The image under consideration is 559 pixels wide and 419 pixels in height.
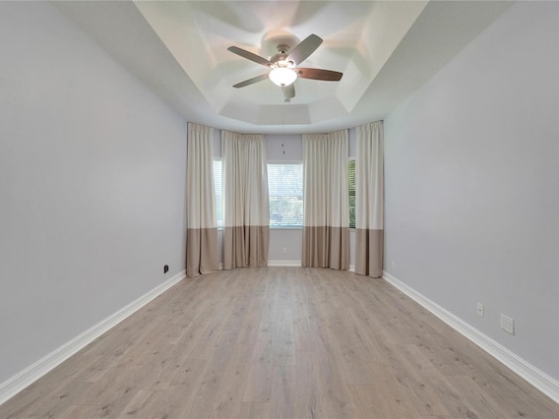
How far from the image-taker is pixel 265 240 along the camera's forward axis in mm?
4800

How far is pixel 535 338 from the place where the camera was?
164cm

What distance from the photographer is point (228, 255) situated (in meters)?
4.56

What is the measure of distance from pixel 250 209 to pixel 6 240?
3410 millimetres

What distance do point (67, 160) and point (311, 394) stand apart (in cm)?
248

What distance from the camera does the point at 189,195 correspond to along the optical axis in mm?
4067

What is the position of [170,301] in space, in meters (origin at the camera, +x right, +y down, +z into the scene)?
(-1.38, 1.16, 3.04)

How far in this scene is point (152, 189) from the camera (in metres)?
3.13

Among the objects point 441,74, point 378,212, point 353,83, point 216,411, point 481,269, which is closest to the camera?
point 216,411

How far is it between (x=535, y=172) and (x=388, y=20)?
1.72 metres

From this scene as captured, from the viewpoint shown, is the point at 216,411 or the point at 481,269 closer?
the point at 216,411

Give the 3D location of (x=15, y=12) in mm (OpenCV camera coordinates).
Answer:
(-1709, -1277, 1548)

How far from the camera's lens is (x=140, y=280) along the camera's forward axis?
9.47ft

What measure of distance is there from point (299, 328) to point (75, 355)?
74.4 inches

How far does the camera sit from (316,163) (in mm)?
4709

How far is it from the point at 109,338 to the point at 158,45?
269 centimetres

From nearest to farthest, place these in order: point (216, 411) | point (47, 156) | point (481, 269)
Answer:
point (216, 411), point (47, 156), point (481, 269)

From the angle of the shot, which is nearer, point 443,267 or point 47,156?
point 47,156

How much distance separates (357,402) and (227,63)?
3589 millimetres

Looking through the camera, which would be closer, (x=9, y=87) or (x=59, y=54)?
(x=9, y=87)

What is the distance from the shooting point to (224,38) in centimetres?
260

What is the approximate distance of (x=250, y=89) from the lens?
3707 mm

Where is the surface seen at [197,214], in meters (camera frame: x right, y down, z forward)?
(-1.42, 0.09, 4.15)
